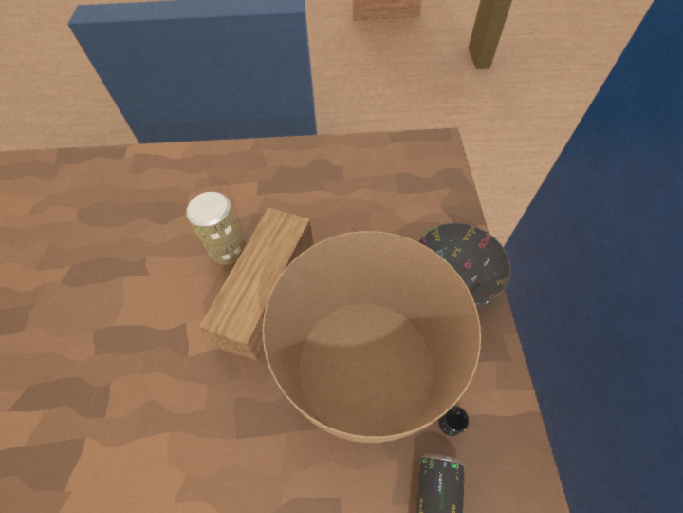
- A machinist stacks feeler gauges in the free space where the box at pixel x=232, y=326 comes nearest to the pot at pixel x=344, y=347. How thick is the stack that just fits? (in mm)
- 40 millimetres
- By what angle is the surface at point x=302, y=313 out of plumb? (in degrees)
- 8 degrees
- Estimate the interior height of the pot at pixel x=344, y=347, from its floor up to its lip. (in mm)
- 177 millimetres
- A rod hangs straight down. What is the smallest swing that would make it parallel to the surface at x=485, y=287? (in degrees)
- 43 degrees
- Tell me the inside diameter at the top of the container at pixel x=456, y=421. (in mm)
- 28 millimetres
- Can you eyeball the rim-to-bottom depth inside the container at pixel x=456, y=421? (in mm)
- 34 millimetres
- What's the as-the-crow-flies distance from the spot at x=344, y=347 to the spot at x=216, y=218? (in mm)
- 272 millimetres
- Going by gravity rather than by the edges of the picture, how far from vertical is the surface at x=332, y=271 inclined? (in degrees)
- 5 degrees
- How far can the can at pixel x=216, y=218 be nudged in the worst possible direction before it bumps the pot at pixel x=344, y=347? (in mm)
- 163 millimetres
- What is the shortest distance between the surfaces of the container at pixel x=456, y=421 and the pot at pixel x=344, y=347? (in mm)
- 17 millimetres
